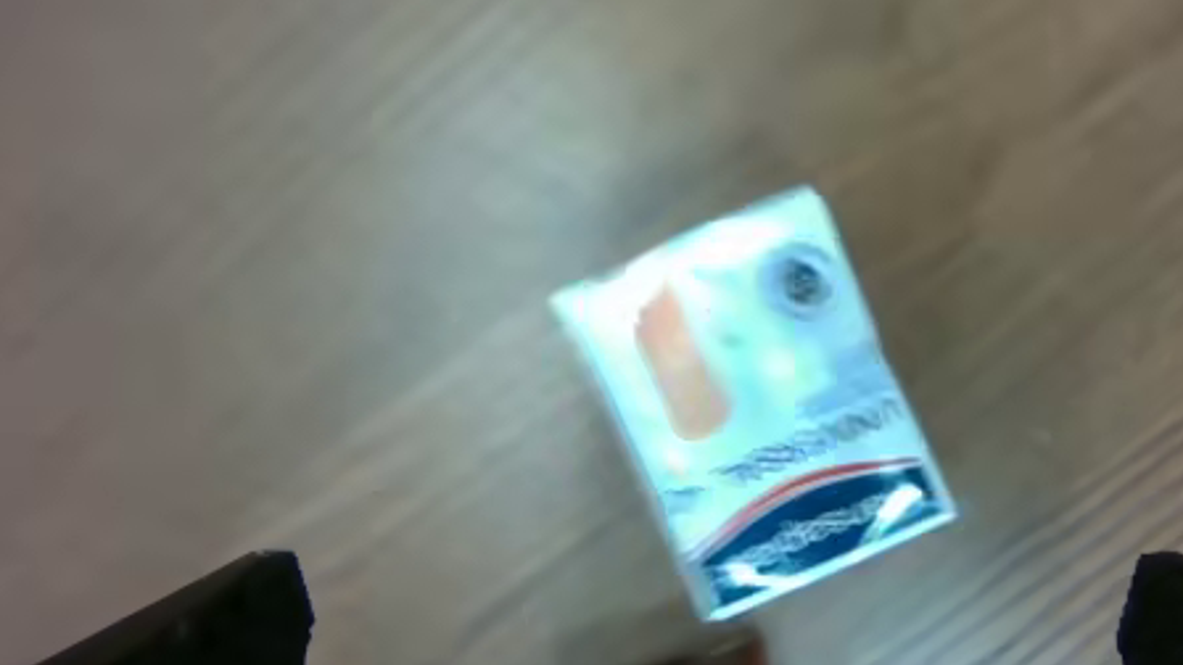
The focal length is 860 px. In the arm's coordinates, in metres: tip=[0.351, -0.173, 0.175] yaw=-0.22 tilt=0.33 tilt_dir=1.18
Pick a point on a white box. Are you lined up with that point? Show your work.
White box: at (751, 397)
Going straight down, the gripper lands at: (673, 354)
Error right in the image ≈ 0.023 m
Error up in the image ≈ -0.012 m
Image right, in the arm's axes = (cos(yaw), sin(yaw)) = (cos(-0.22), sin(-0.22)) = (0.976, -0.218)
Image up, in the arm's axes = (-sin(yaw), cos(yaw)) = (0.218, 0.976)
Move = error right × image right + error up × image up = 0.023 × (0.976, -0.218) + (-0.012) × (0.218, 0.976) = (0.020, -0.017) m
Goal = tip + move = (0.351, -0.173) + (0.020, -0.017) = (0.371, -0.190) m
Distance to move = √(0.020² + (-0.017)²) = 0.026 m
Lined up (within 0.02 m)? 0.026 ≥ 0.02, so no
